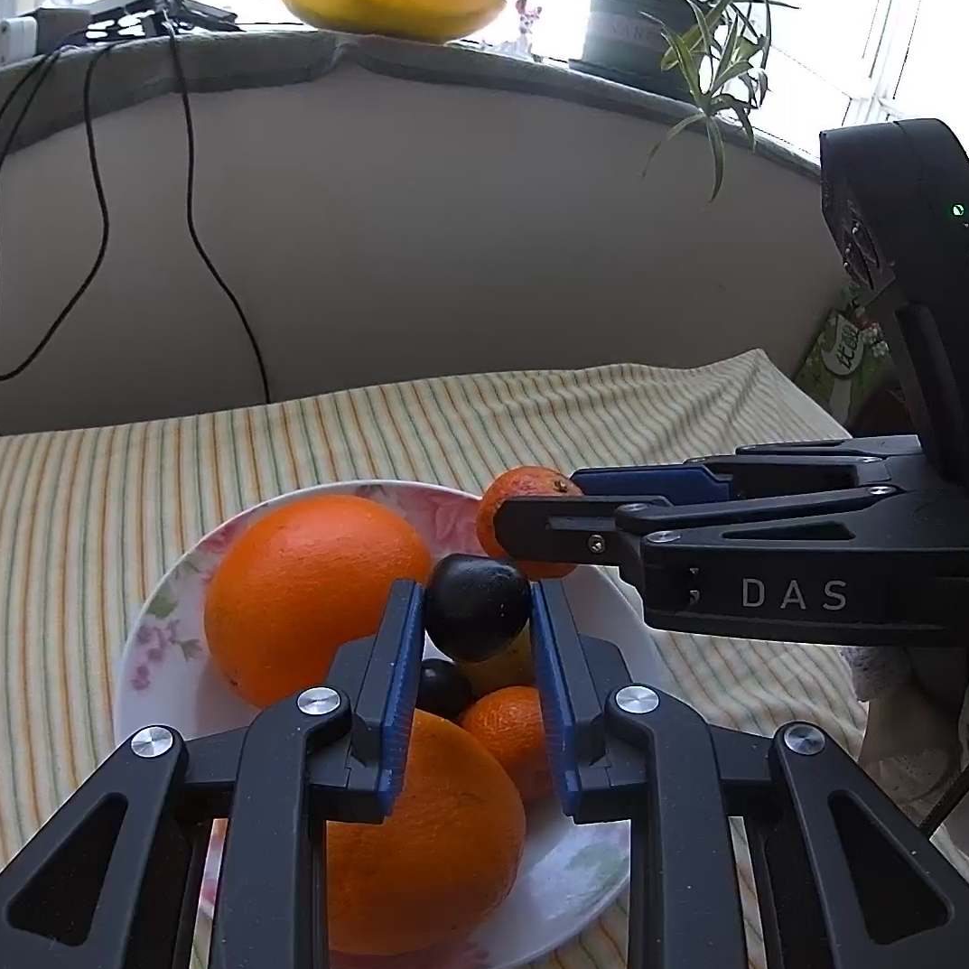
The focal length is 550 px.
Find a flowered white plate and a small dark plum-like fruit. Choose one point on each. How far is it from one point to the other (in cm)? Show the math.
Flowered white plate: pixel (575, 869), depth ≈ 12.5 cm
Small dark plum-like fruit: pixel (475, 603), depth ≈ 11.3 cm
Gap across the image ≈ 9.5 cm
Depth gap = 12.5 - 11.3 = 1.2 cm
Straight-line distance = sqrt(gap across the image^2 + depth gap^2) = sqrt(9.5^2 + 1.2^2) = 9.6 cm
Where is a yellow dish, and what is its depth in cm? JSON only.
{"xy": [399, 0], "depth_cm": 28.0}
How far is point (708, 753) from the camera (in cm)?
6.4
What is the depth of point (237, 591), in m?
0.137
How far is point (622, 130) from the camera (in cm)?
40.5
